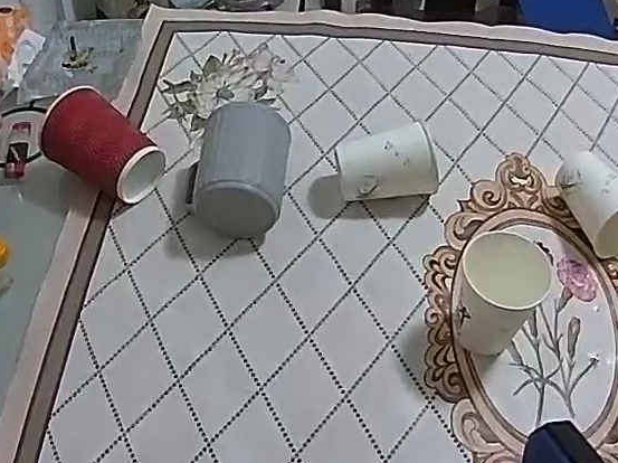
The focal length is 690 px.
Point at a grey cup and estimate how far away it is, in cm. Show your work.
Pixel: (239, 179)
Opposite edges: (232, 236), (251, 103)
Apparent size = sqrt((251 - 232)^2 + (236 - 103)^2) = 134 px
Real size: about 12.2 cm
Depth = focal length * real size / apparent size = 690 * 12.2 / 134 = 62.8 cm
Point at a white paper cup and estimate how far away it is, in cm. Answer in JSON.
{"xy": [506, 275], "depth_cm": 48.7}
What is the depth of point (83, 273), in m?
0.614
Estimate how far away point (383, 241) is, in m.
0.617
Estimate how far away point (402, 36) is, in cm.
81.3
